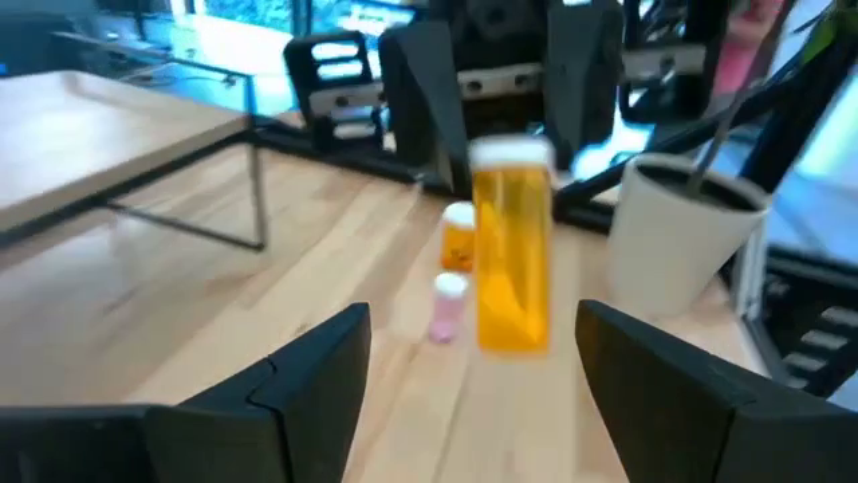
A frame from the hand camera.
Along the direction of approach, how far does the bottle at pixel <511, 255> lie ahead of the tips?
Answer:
About 21 mm.
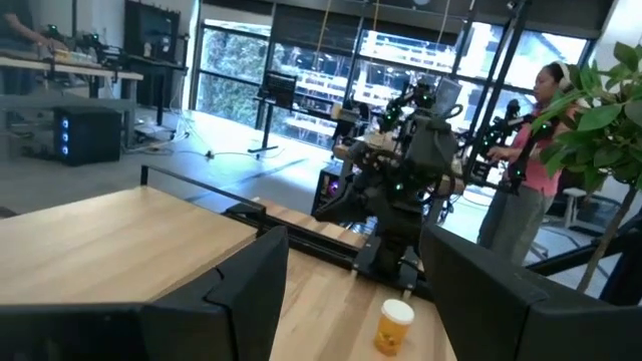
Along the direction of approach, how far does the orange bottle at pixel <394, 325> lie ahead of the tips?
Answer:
About 259 mm.
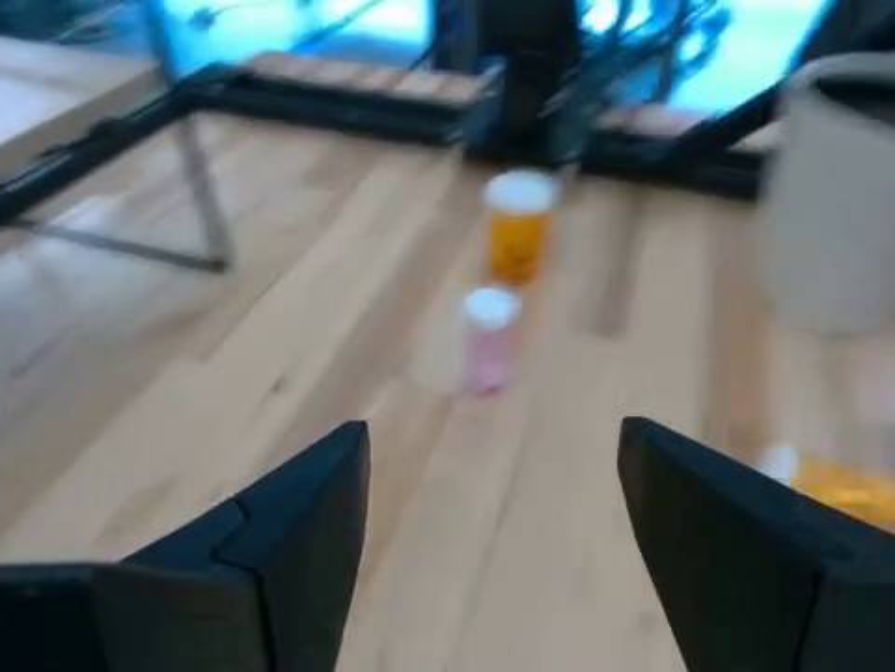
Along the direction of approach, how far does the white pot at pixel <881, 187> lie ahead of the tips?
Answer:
About 238 mm.
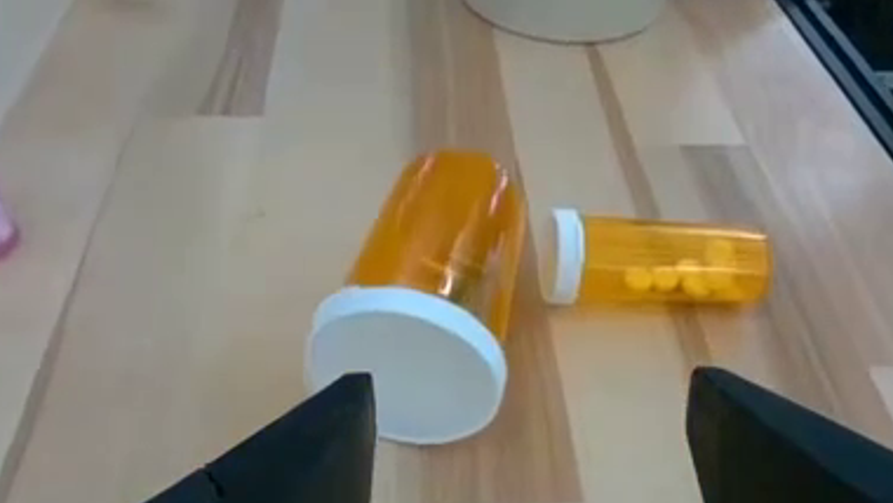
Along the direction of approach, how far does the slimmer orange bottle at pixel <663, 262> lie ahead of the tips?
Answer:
About 104 mm.
